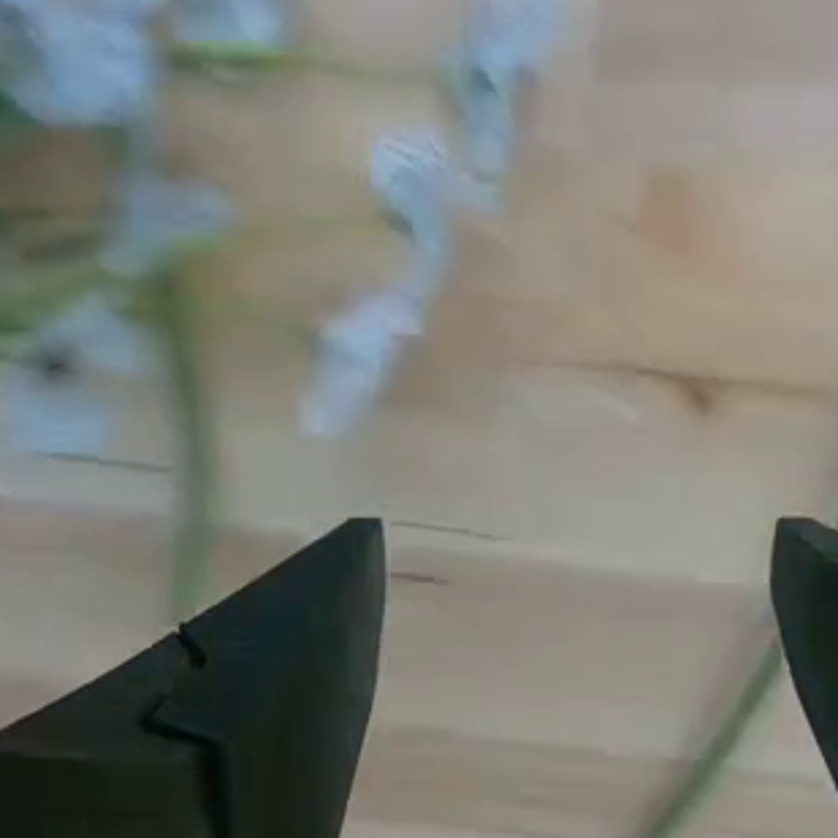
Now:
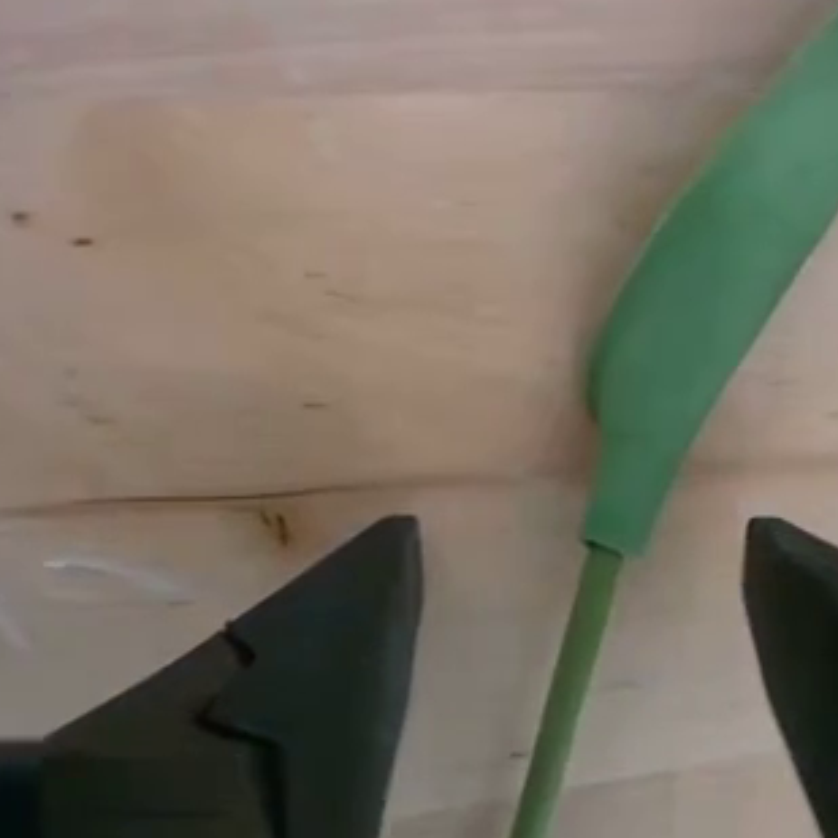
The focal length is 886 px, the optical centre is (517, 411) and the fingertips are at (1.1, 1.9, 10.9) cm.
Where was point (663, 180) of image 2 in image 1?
out of view
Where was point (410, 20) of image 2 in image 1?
[833, 136]
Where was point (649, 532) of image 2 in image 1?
out of view
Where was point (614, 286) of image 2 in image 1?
out of view
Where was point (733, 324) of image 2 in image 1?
out of view
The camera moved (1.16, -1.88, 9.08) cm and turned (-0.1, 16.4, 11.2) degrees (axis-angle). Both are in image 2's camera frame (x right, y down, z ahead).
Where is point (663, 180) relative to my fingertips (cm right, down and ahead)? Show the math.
Same point in image 1: out of view, so can't triangulate
Estimated depth: about 10.4 cm
Right of the camera = (x - centre x) * depth / focal length = (663 - 517) * 10.4 / 886 = 1.7 cm
Down from the camera = (y - centre y) * depth / focal length = (180 - 411) * 10.4 / 886 = -2.7 cm
From the fingertips = (right, down, depth) - fingertips = (1.7, -2.7, 10.4) - (1.1, 1.9, 10.9) = (0.6, -4.6, -0.5) cm
Is that point where the fingertips would close? no
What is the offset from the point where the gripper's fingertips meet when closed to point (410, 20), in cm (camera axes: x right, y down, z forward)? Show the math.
Same point in image 1: (833, 136)
Lens distortion: small
Corrected for the turn = (833, 136) rotated by (0.1, -16.4, -11.2) degrees = (513, 118)
Parallax in x = 513 - 410 = 103 px
Pixels from centre = 513 - 517 = -4 px
Depth = (focal length * move right - pixels from centre * move ahead) / parallax = (886 * 1.16 - (-4) * 9.08) / 103 = (1027.76 - (-36.32)) / 103 = 1064.08 / 103 = 10.3 cm
Right of the camera = (x - centre x) * depth / focal length = (410 - 517) * 10.3 / 886 = -1.2 cm
Down from the camera = (y - centre y) * depth / focal length = (20 - 411) * 10.3 / 886 = -4.5 cm
From the fingertips = (right, down, depth) - fingertips = (-1.2, -4.5, 10.3) - (1.1, 1.9, 10.9) = (-2.3, -6.4, -0.6) cm
Is that point where the fingertips would close? no
